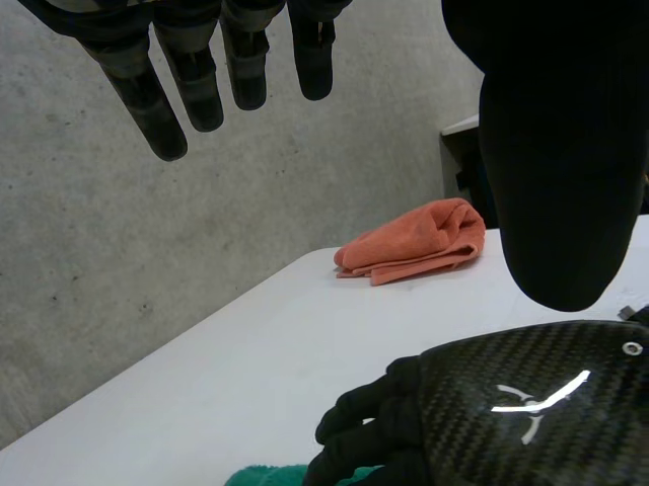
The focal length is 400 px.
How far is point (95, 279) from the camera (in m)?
0.620
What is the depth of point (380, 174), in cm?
130.2
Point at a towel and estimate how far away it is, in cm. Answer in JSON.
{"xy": [440, 235], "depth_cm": 60.9}
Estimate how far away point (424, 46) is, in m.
1.632
